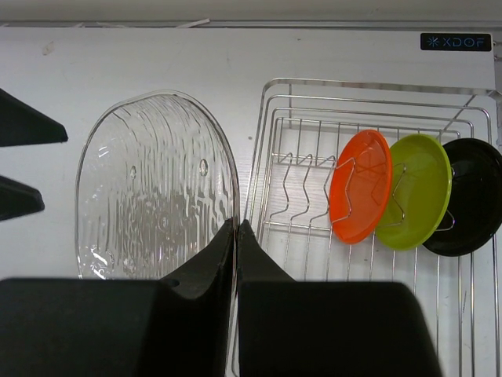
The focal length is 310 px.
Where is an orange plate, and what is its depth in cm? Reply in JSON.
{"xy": [361, 182], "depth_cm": 39.6}
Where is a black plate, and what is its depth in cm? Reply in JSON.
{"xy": [474, 207], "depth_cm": 34.8}
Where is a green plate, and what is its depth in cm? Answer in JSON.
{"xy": [422, 170], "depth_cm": 37.2}
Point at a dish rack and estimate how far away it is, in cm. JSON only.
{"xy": [309, 118], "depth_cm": 51.5}
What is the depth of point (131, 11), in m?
0.591
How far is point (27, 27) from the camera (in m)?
0.638
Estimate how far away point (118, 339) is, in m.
0.030
